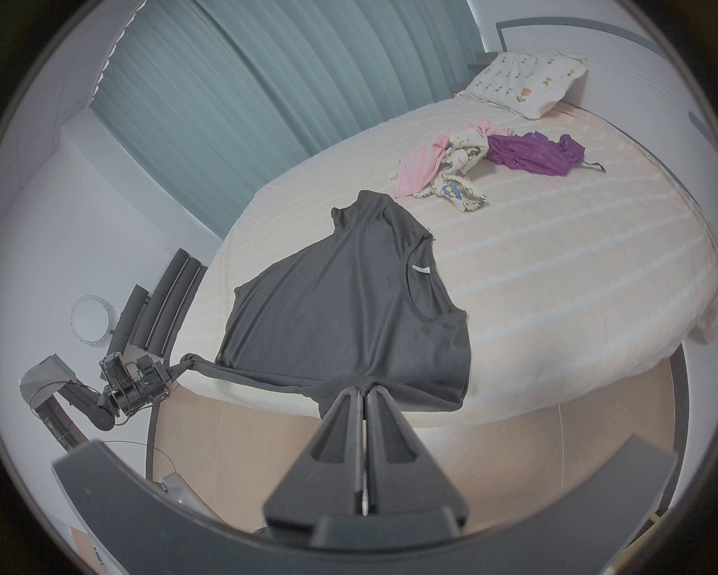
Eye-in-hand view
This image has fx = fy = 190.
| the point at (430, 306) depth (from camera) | 28 cm. |
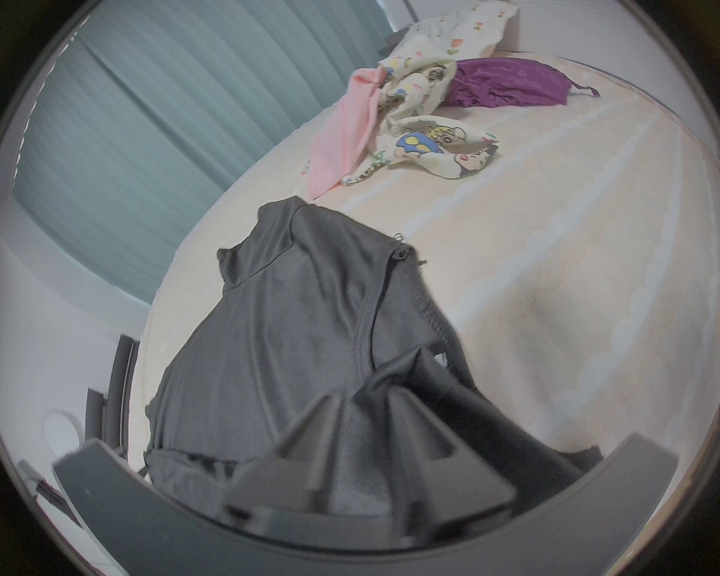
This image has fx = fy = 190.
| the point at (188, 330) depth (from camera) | 28 cm. |
